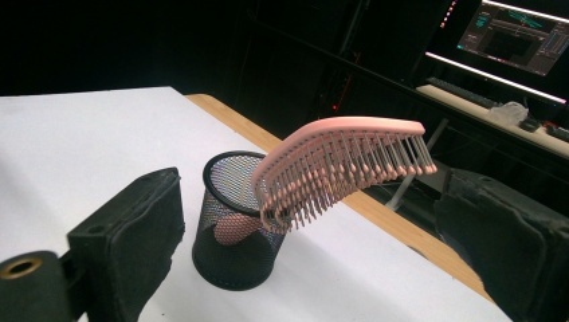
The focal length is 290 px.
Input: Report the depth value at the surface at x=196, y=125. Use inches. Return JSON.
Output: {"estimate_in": 19.8}
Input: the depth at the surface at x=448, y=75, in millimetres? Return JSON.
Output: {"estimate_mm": 1470}
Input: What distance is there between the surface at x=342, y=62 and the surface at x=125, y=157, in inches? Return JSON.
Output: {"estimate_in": 37.0}
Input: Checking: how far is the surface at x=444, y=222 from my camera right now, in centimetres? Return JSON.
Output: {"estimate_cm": 8.5}
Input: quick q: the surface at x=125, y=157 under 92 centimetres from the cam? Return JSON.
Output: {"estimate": true}
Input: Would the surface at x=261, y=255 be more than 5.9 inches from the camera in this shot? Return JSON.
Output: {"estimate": true}
